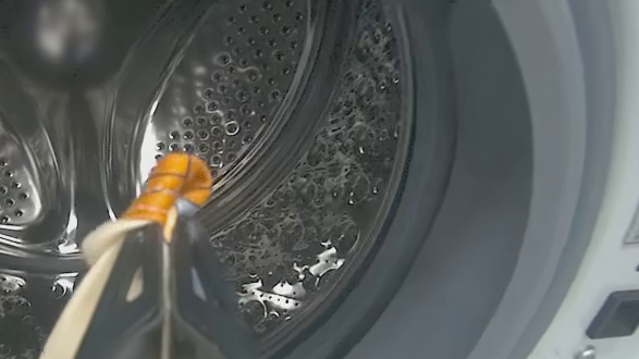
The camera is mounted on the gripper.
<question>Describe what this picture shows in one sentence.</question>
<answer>A gripper with an orange-wrapped tip reaches into the open metal drum of a front-loading washing machine, past its grey door seal.</answer>
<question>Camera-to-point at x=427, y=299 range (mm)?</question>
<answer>229</answer>
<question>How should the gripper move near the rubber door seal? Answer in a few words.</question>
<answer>Gently, without snagging or tearing it.</answer>
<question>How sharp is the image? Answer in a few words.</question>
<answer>Rather soft and slightly blurry.</answer>
